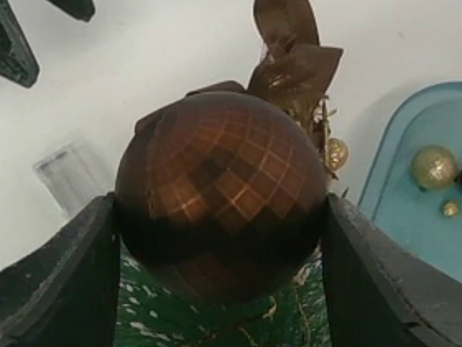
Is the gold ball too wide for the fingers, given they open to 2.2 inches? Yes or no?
No

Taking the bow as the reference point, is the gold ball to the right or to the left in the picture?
Right

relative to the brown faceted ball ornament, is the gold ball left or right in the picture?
Right

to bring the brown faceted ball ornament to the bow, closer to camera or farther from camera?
Farther

